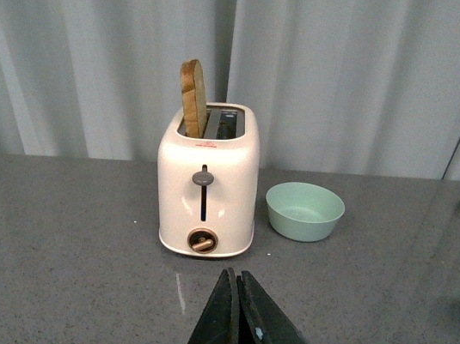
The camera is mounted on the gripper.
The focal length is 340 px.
[request] What is the distance between the camera and the toaster at (207, 174)?
[reply] 15 inches
[request] would the mint-green bowl at (304, 211) be more than 7 inches across
(Y/N)
[reply] N
[request] With the gripper opened to 10 inches, will the toaster at (207, 174) fit between the fingers? (Y/N)
[reply] Y
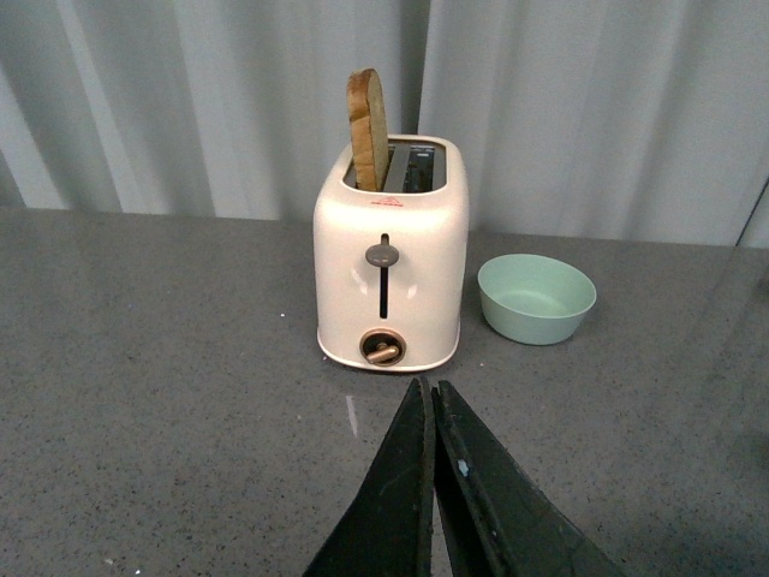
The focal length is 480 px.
[request] What is the distance between the camera and the mint-green bowl at (537, 297)?
[reply] 21 inches
